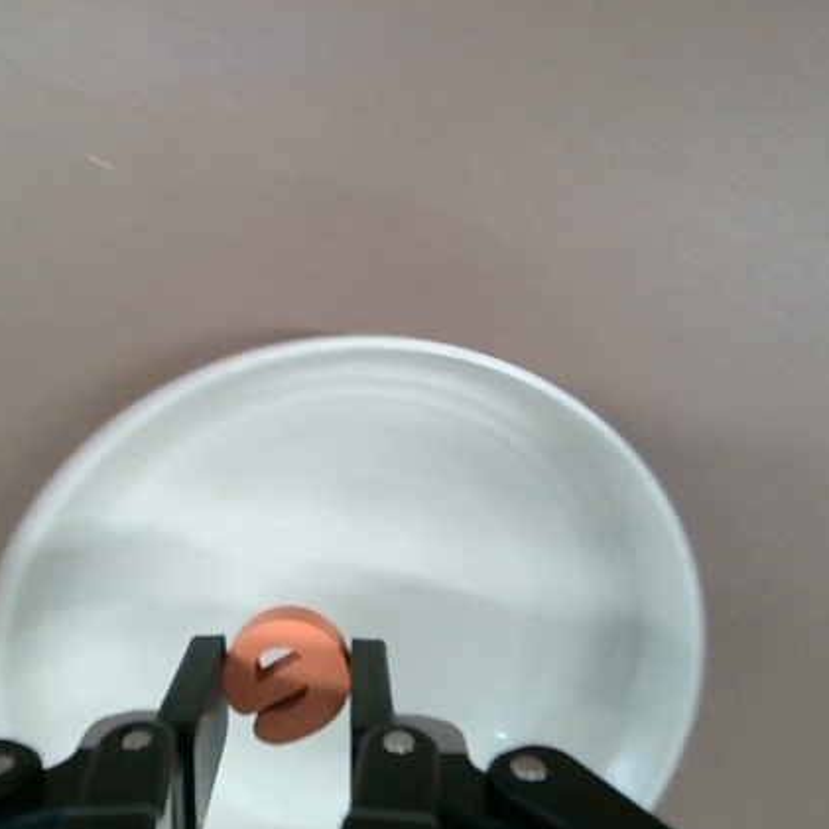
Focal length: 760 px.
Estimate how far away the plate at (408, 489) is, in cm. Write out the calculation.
Physical size: about 18.5 cm
Edge pixels: (13, 535), (697, 584)
Apparent size = sqrt((697 - 13)^2 + (584 - 535)^2) = 686 px
Distance from the camera = focal length * physical size / apparent size = 760 * 18.5 / 686 = 20.5 cm
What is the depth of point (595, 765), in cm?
23.5
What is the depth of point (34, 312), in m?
0.206
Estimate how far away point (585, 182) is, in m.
0.212
